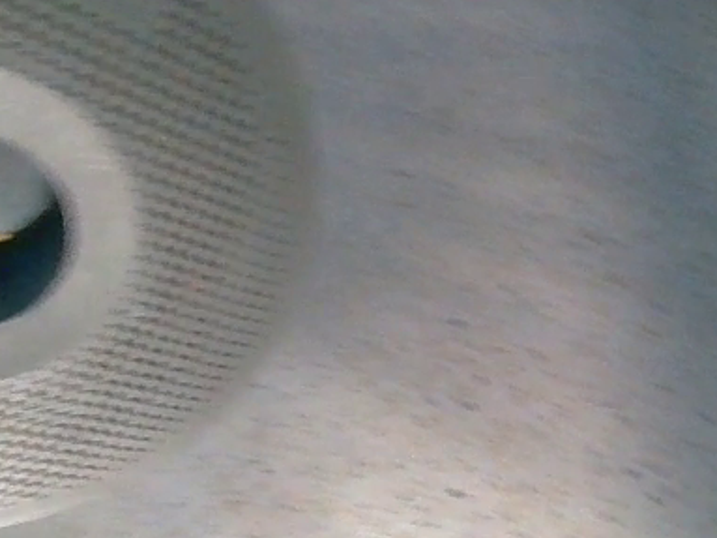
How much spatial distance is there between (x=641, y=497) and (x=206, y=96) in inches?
8.04

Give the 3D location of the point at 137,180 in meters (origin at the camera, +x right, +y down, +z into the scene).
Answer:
(-0.058, -0.023, 0.194)

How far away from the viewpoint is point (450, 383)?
321 mm

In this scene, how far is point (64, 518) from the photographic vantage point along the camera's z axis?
0.412 meters

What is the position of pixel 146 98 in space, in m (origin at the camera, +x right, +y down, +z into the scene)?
(-0.054, -0.043, 0.186)

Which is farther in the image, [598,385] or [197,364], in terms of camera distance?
[598,385]

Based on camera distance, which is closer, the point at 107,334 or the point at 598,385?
the point at 107,334

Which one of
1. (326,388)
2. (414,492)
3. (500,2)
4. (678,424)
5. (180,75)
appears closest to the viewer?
(180,75)

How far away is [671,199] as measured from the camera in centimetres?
30.2

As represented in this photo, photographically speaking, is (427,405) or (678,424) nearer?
(678,424)

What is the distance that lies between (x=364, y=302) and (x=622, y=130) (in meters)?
0.141

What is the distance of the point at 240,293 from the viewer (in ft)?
0.735

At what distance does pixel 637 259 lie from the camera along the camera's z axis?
0.300 meters

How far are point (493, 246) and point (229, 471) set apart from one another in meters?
0.171

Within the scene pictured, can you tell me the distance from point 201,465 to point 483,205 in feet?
0.638

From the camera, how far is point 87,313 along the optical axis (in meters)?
0.205

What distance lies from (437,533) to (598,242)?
0.138 m

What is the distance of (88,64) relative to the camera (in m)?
0.177

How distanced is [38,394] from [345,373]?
16.9 centimetres

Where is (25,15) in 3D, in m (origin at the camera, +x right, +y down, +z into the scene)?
(-0.076, -0.057, 0.167)

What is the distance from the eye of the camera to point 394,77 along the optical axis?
0.409 metres

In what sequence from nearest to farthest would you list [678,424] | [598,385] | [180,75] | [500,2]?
[180,75] < [678,424] < [598,385] < [500,2]

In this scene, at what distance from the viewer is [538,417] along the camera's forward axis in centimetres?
29.5
